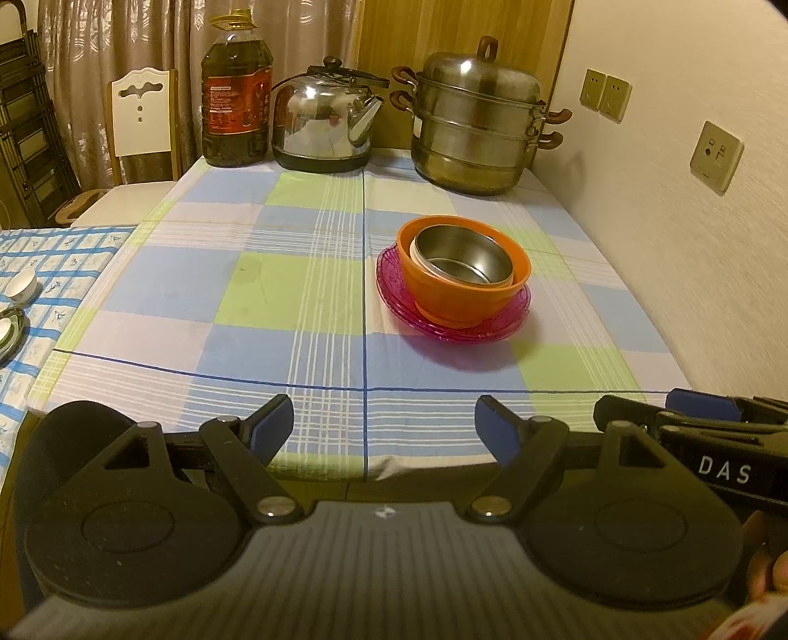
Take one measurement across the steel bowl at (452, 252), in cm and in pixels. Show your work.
Physical size ≈ 11.8 cm
Edges: (414, 240), (513, 270)
Size in pixels = √((513 - 414)² + (270 - 240)²) = 103 px
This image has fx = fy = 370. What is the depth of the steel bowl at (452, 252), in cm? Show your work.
Distance = focal length · physical size / size in pixels = 370 · 11.8 / 103 = 42.4 cm
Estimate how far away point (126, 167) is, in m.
1.461
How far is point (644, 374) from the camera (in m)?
0.417
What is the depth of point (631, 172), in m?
0.539
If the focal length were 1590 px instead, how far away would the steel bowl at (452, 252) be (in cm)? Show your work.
Distance = focal length · physical size / size in pixels = 1590 · 11.8 / 103 = 182.2 cm
